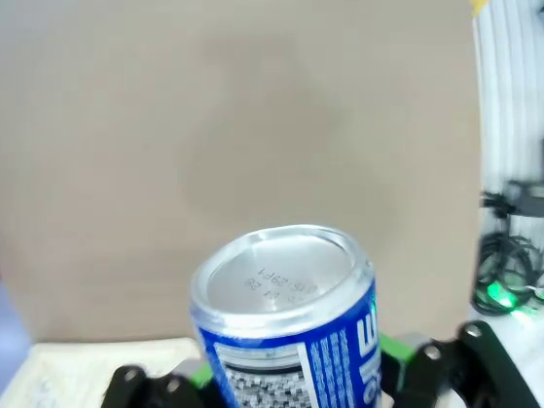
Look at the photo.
Question: Locate the blue can with one point.
Answer: 285,304

Question: For this image, determine the depth of pixel 315,72. Measure in centimeters. Round it. Tell me briefly.
Answer: 30 cm from the camera.

